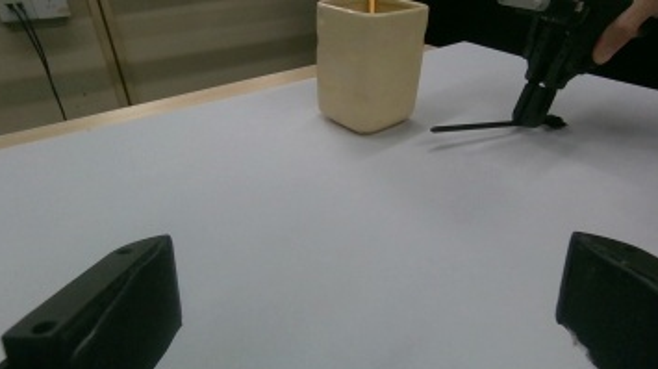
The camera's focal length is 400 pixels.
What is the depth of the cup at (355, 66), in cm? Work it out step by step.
Actual size: about 9.9 cm
Edge pixels: (316, 66), (419, 66)
Apparent size = 419 - 316 = 103 px
Distance = focal length * actual size / apparent size = 400 * 9.9 / 103 = 38.4 cm
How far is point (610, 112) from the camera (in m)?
0.46
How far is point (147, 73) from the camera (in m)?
1.42
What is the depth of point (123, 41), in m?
1.32
